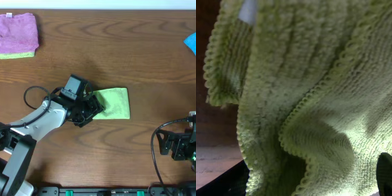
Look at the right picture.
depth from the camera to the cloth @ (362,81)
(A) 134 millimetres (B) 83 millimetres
(B) 83 millimetres
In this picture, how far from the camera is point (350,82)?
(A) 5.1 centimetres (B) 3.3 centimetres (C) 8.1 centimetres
(C) 8.1 centimetres
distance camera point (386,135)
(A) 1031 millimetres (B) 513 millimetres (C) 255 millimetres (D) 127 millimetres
(D) 127 millimetres
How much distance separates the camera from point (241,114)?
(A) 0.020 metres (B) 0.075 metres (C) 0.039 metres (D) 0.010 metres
(B) 0.075 metres
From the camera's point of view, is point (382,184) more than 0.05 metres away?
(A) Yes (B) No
(A) Yes
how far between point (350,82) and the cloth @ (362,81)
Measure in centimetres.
0.7 centimetres.
